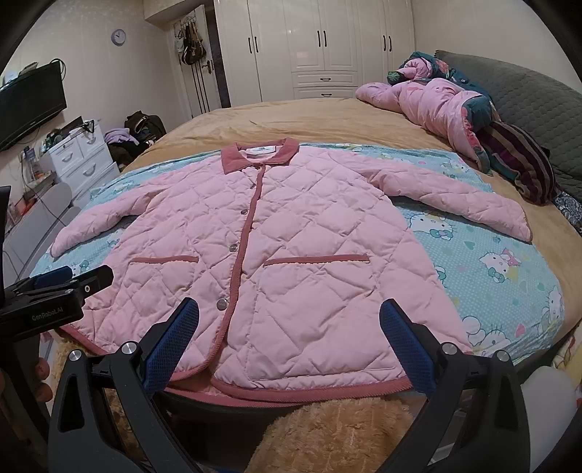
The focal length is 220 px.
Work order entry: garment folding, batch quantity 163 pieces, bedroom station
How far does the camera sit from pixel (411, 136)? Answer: about 721 mm
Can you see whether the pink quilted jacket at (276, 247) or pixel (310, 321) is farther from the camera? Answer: the pink quilted jacket at (276, 247)
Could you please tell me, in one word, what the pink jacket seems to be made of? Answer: Fabric
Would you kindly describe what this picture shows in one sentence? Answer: A pink quilted jacket is spread out on a bed with a blue patterned cover in a bedroom, with white wardrobes behind it and black gripper parts in the foreground.
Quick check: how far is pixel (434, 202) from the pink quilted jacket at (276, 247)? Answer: about 310 mm
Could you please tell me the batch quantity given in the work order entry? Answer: 163 pieces
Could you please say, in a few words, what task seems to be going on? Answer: Laying out or folding a jacket
